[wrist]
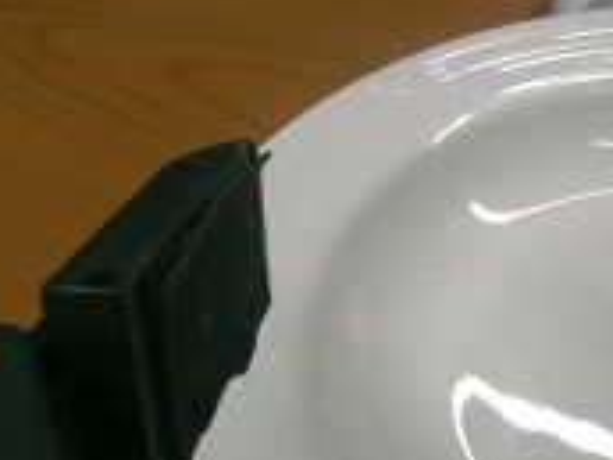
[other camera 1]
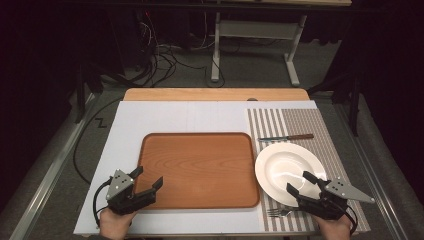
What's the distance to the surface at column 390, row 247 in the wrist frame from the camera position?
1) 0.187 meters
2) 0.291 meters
1
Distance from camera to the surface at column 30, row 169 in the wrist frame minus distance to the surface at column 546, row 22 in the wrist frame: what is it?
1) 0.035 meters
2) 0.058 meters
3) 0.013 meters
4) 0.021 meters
2
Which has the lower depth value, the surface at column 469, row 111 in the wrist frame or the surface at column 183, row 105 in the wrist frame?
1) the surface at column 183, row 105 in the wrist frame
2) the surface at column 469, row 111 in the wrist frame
2
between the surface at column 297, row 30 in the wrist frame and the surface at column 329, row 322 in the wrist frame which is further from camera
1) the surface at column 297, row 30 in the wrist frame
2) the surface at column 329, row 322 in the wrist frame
1
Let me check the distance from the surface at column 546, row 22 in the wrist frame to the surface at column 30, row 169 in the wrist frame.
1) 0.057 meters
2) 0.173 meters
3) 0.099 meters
2
